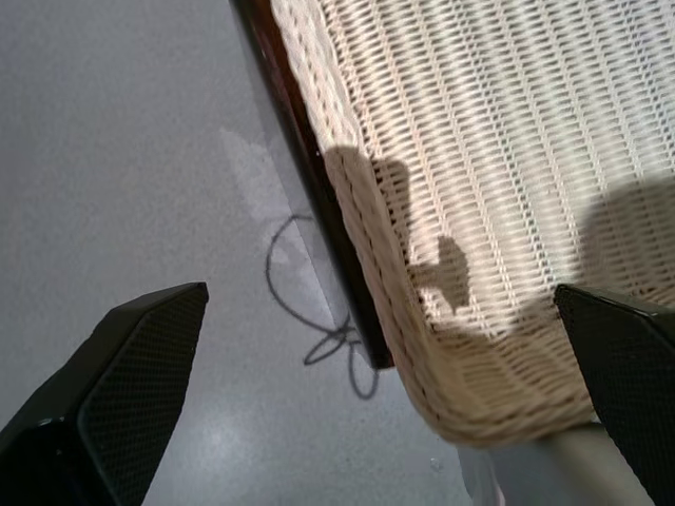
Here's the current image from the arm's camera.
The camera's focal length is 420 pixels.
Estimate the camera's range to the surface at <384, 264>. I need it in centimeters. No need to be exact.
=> 19 cm
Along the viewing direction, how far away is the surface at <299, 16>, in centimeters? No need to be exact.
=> 19 cm
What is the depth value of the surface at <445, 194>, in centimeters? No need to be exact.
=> 25 cm
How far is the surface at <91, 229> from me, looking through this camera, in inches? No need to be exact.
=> 26 in
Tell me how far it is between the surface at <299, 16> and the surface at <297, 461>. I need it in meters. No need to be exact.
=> 0.61 m
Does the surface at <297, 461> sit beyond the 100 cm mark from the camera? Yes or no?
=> No
